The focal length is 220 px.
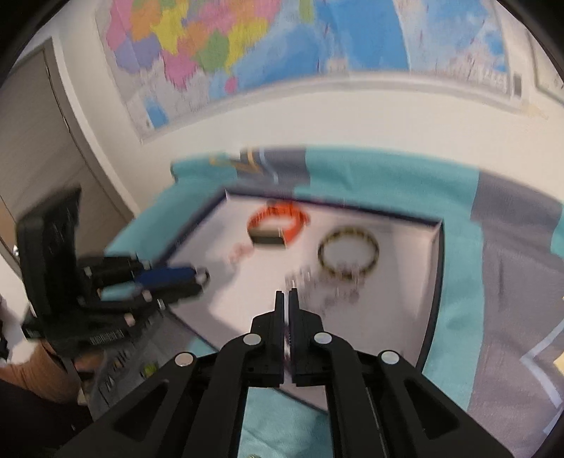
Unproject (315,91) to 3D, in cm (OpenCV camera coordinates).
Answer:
(4.4, -20.9, 24.0)

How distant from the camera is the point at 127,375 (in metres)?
0.17

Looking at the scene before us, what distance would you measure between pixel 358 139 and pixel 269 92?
0.15 meters

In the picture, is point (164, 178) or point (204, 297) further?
point (164, 178)

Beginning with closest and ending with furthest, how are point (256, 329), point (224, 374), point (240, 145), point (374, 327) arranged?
point (224, 374), point (256, 329), point (374, 327), point (240, 145)

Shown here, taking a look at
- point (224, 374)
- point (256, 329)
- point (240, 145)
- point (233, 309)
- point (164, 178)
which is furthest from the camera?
point (164, 178)

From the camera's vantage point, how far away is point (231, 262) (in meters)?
0.25

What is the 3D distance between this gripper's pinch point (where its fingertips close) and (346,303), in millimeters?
73

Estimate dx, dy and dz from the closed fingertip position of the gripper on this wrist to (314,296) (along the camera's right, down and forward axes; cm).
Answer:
(2.7, 1.1, 6.1)

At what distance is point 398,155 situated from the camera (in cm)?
24.1

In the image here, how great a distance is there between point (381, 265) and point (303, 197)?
119 millimetres

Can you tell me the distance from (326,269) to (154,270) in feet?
0.53

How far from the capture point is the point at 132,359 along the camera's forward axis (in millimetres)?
188

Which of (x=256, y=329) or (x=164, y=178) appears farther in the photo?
(x=164, y=178)

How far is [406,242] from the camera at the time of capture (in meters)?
0.20

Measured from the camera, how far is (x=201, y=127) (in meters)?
0.40

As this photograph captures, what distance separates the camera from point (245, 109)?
317mm

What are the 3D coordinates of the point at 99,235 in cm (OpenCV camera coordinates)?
(-119.0, -5.1, 102.0)

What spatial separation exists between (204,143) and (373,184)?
0.38 metres

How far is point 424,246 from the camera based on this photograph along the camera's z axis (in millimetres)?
187

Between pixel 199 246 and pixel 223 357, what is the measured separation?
0.24 meters

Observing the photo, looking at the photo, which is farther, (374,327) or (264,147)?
(264,147)

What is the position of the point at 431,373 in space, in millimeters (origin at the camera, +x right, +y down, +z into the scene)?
(112, 98, 112)

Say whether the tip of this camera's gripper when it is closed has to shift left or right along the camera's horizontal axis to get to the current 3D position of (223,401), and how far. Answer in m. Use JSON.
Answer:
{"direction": "left", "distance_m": 0.019}

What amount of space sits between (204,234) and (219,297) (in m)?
0.12

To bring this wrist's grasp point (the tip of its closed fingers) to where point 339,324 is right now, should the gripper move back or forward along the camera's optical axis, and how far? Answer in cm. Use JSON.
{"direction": "forward", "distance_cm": 3.7}

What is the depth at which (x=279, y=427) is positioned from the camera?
12.0 cm
